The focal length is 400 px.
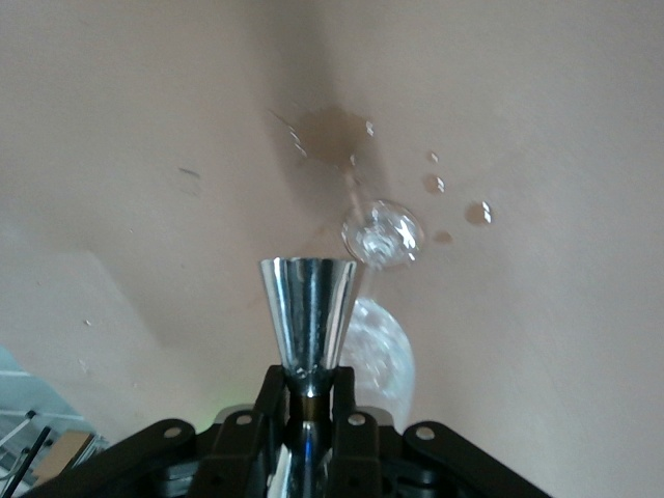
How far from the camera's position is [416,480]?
10.6cm

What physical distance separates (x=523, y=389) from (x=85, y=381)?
65.6cm

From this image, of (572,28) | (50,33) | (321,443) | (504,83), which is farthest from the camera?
(50,33)

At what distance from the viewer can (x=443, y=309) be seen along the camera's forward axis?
38.0cm

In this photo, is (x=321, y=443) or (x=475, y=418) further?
(x=475, y=418)

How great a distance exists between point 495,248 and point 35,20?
393mm

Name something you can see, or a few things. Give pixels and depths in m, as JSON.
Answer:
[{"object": "polished metal cone-shaped cup", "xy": [308, 316], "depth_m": 0.137}]

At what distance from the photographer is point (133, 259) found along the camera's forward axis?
0.440 meters

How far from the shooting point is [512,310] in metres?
0.361

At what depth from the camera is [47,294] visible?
1.713 ft

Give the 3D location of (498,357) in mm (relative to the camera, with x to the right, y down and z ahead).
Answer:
(164, 104, 401)

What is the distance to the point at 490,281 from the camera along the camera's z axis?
0.348 meters

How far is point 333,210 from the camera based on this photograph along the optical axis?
0.341 meters

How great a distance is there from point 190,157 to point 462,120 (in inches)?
8.69

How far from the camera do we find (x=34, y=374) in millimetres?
681

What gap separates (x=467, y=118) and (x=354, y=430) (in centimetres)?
22.8

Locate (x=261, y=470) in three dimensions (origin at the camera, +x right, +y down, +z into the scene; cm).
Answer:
(-2.0, 5.8, 10.7)

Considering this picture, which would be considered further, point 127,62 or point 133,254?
point 133,254
